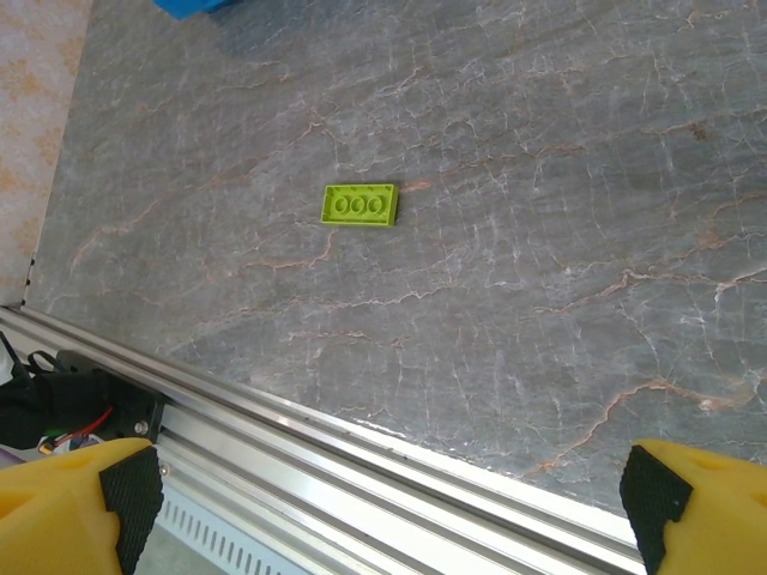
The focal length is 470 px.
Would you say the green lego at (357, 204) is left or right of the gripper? Left.
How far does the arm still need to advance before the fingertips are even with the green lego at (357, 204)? 30 cm.
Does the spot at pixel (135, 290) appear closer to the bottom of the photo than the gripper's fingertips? No.
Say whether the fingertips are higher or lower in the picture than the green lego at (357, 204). Lower.
